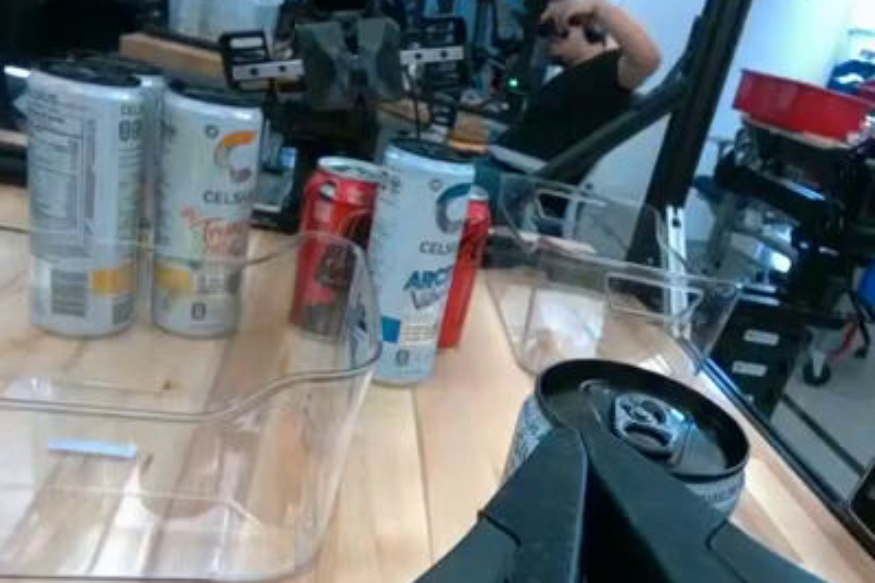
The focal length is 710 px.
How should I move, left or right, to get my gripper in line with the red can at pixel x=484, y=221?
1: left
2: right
1
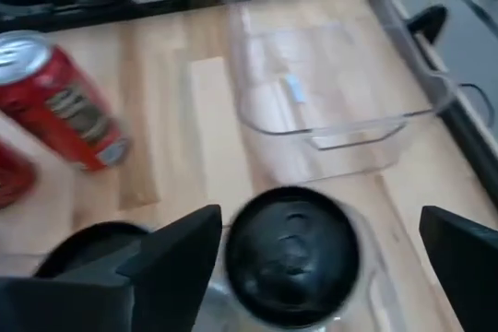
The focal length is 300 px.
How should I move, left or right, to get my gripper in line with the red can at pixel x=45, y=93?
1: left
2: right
1
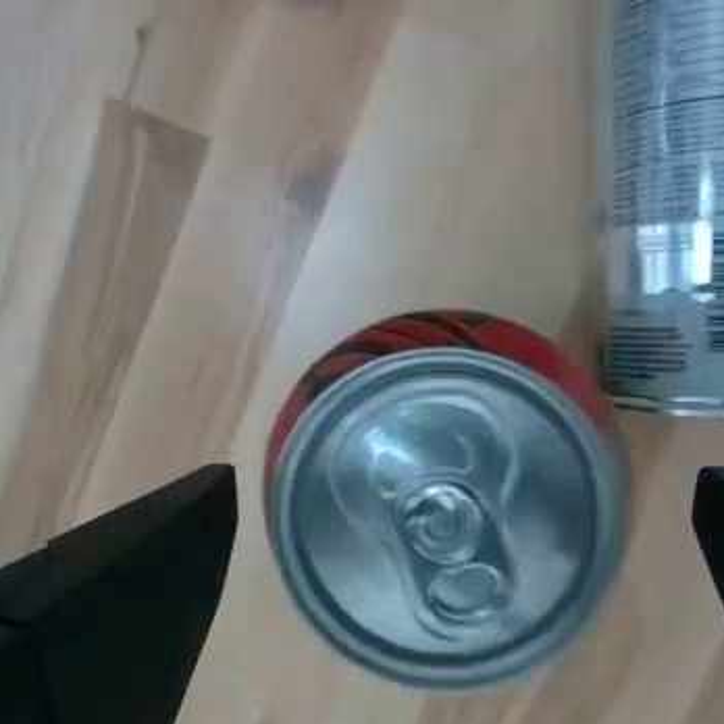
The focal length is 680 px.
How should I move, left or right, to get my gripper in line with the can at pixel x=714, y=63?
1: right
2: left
1
